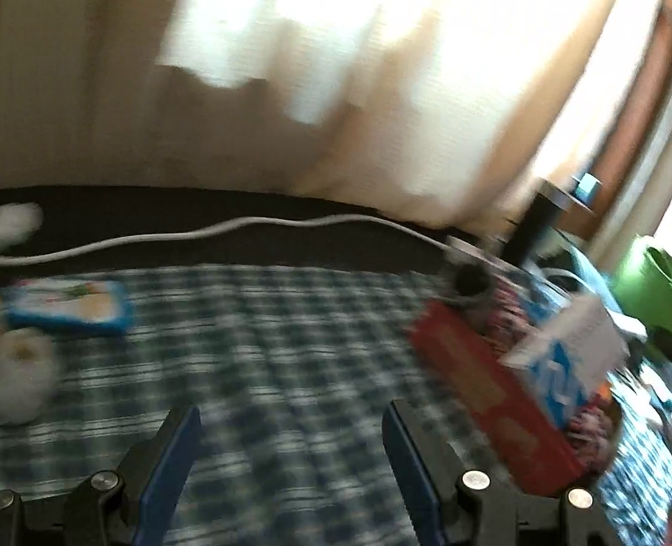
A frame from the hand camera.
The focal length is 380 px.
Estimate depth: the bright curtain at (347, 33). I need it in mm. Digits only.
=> 363
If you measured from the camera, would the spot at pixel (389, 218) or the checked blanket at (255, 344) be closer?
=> checked blanket at (255, 344)
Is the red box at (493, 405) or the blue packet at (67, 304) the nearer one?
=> blue packet
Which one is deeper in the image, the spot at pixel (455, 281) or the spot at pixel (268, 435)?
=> spot at pixel (455, 281)
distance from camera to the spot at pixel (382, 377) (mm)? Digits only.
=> 310
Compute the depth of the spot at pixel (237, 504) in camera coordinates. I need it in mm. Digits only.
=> 178
